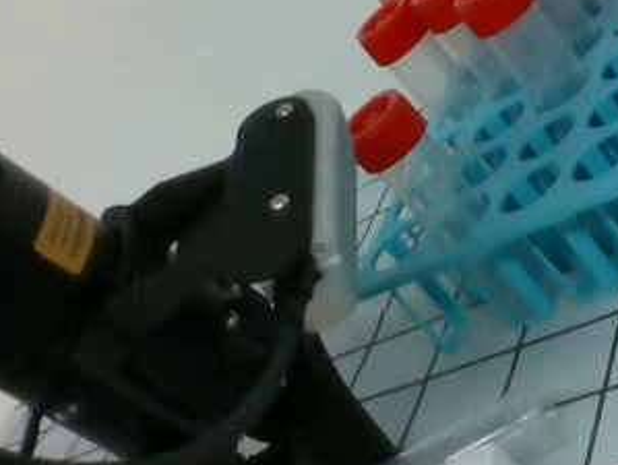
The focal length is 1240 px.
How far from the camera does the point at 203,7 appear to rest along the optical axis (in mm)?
762

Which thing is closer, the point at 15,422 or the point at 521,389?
the point at 521,389

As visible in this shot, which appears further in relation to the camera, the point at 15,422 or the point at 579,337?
the point at 15,422

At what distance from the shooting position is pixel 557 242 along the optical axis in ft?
1.46

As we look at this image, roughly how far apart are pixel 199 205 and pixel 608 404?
147 millimetres

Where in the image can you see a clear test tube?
(478, 445)

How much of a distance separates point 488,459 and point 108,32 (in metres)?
0.50

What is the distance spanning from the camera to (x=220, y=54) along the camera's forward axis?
0.78m

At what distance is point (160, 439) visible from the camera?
1.255ft

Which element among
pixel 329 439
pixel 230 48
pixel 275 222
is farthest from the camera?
pixel 230 48

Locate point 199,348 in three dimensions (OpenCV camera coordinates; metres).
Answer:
(-0.032, 0.034, 0.372)

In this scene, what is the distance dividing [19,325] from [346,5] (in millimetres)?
414

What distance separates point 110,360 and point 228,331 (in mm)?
35

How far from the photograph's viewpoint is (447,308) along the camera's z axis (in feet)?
1.63

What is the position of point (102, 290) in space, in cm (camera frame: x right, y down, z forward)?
(-6.0, 1.7, 37.1)

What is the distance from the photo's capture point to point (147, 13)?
0.78m

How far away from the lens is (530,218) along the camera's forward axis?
0.42m

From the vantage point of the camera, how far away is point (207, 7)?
0.76 m
